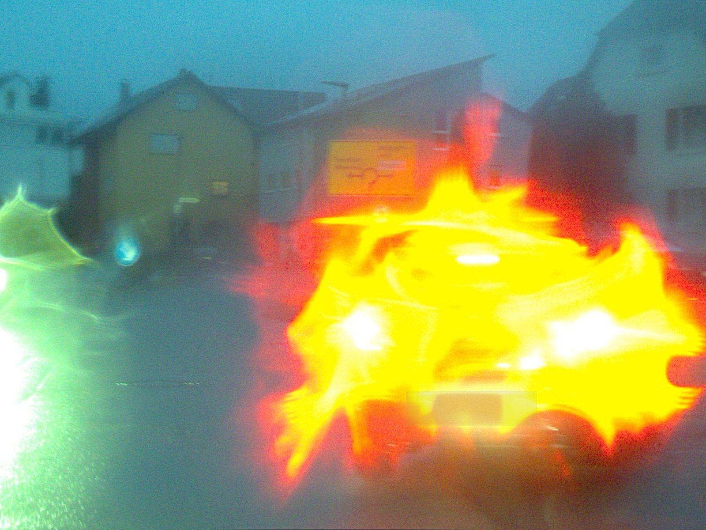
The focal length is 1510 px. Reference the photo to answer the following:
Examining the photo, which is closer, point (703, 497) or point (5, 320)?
point (703, 497)

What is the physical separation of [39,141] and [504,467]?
7021cm

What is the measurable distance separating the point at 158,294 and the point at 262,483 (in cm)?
2863

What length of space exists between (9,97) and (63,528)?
73.5 meters

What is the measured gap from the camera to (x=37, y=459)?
9975mm

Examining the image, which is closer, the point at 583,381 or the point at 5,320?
the point at 583,381

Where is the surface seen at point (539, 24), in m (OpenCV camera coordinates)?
(3.92, -5.02, 31.77)

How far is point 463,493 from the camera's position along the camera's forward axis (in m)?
8.34

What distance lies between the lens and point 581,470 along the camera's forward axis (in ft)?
26.8

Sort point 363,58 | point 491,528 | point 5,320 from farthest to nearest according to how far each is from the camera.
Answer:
point 363,58
point 5,320
point 491,528

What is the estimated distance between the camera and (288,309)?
32150 mm

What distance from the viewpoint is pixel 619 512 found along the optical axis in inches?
322

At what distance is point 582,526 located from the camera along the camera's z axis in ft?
26.2

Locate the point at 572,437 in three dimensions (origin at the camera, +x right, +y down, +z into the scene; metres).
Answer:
(1.19, 0.92, 8.20)

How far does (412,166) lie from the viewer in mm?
32035

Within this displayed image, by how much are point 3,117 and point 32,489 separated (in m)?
68.5

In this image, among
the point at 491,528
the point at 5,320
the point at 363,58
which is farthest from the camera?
the point at 363,58

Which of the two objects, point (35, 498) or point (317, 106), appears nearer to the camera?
point (35, 498)

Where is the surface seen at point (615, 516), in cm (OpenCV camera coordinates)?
(141, 135, 818)

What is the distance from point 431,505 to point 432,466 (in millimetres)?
208

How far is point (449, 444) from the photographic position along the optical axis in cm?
835

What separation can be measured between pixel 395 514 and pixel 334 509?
0.33m

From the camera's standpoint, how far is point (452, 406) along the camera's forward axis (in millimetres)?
8360
